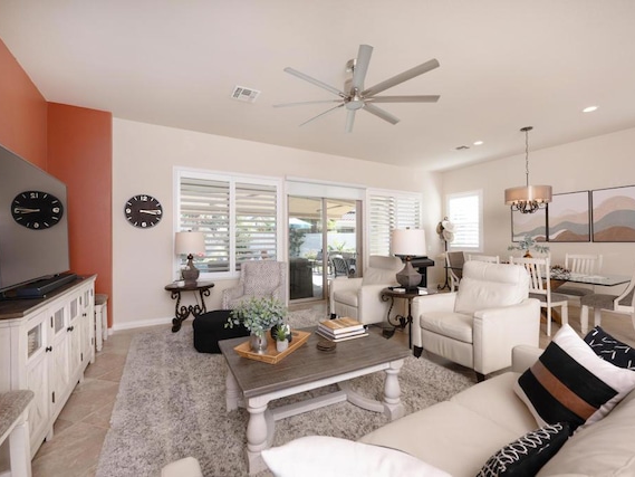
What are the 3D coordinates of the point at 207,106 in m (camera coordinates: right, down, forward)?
(-1.35, -1.60, 3.51)

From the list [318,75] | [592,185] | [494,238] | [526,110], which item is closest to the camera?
[318,75]

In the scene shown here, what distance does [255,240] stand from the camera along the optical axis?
4.78 m

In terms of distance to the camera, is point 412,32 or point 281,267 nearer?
point 412,32

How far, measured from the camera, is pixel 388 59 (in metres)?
2.64

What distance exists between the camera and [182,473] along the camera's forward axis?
2.72 feet

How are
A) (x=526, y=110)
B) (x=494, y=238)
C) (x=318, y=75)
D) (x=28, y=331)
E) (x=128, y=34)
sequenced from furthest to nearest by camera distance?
1. (x=494, y=238)
2. (x=526, y=110)
3. (x=318, y=75)
4. (x=128, y=34)
5. (x=28, y=331)

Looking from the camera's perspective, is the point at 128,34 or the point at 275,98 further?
the point at 275,98

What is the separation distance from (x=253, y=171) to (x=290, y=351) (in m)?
3.50

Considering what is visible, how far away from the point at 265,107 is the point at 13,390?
3.31 m

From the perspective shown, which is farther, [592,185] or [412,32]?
[592,185]

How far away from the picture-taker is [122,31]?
7.32 feet

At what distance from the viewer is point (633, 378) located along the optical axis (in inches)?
40.3

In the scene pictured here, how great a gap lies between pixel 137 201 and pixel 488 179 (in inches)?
256

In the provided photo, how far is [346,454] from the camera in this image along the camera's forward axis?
0.56m

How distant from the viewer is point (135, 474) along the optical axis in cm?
151

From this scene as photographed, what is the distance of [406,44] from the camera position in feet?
8.00

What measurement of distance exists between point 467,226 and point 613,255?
95.4 inches

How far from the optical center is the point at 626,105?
3.68 m

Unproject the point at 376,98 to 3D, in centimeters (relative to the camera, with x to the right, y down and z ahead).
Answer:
(47, -111, 235)

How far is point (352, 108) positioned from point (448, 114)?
77.4 inches

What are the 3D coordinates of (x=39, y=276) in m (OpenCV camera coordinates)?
(-2.03, 0.28, 2.07)

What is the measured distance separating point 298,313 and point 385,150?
130 inches
